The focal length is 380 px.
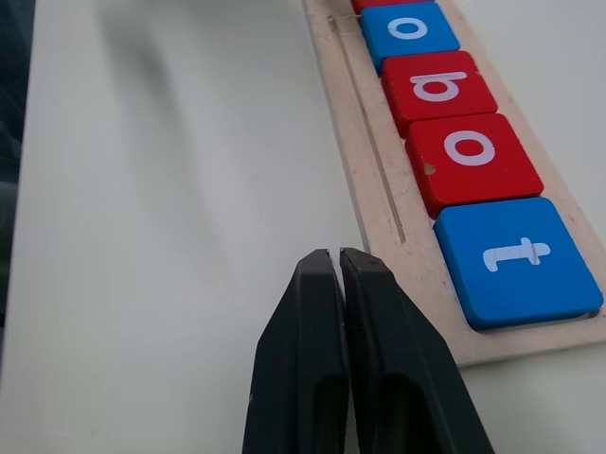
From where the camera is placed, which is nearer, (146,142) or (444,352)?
(444,352)

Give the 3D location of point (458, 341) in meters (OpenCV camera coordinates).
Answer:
(0.039, 0.028, 0.090)

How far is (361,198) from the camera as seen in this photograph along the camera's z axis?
11.2cm

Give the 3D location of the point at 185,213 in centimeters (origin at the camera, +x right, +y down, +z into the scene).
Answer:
(-3.7, -0.4, 12.2)

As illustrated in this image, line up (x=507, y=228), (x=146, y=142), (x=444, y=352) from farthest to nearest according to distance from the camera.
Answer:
1. (x=146, y=142)
2. (x=507, y=228)
3. (x=444, y=352)

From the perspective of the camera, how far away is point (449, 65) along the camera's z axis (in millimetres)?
126

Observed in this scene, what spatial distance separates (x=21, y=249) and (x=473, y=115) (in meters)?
0.15

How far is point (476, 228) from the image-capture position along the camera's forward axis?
3.88 inches

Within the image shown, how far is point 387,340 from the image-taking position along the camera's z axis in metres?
0.07

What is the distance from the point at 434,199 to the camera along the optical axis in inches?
4.06

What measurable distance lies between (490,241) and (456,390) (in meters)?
0.05

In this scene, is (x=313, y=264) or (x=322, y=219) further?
(x=322, y=219)

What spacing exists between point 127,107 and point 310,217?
0.287 feet

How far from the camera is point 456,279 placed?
0.09 m

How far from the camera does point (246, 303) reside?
10.7cm

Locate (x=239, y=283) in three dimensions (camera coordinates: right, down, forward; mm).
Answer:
(-17, 17, 110)

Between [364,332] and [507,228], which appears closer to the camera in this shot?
[364,332]

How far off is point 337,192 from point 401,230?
1.06 inches

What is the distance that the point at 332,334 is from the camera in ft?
0.22

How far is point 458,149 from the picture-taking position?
0.11 m

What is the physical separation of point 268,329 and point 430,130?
79 millimetres

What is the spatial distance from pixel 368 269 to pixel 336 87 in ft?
0.26

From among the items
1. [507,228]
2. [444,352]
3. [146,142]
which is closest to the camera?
[444,352]
